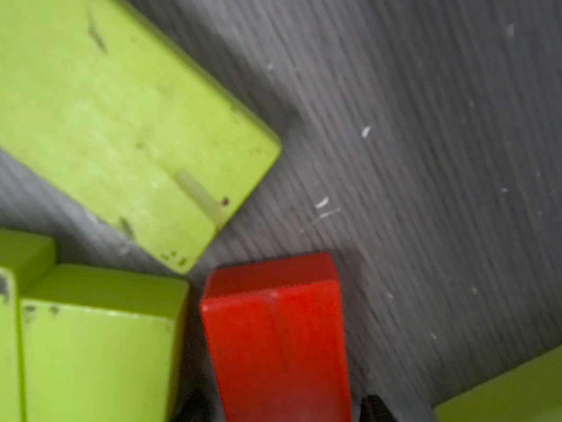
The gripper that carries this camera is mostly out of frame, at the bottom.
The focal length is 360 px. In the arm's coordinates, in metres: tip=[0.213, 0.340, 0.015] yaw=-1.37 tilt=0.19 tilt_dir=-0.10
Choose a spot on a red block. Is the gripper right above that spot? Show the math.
Red block: pixel (278, 357)
Where the gripper would land: (291, 413)
Error right in the picture ≈ -0.004 m
Error up in the picture ≈ 0.026 m
Picture right, in the arm's axes = (cos(yaw), sin(yaw)) = (cos(-1.37), sin(-1.37)) = (0.199, -0.980)
Picture up, in the arm's axes = (-sin(yaw), cos(yaw)) = (0.980, 0.199)
Move = error right * picture right + error up * picture up = -0.004 * (0.199, -0.980) + 0.026 * (0.980, 0.199) = (0.025, 0.009) m
New position = tip + move = (0.213, 0.340) + (0.025, 0.009) = (0.238, 0.349) m
Distance to move = sqrt(0.025^2 + 0.009^2) = 0.027 m
Lined up (within 0.02 m)? 0.027 >= 0.02, so no
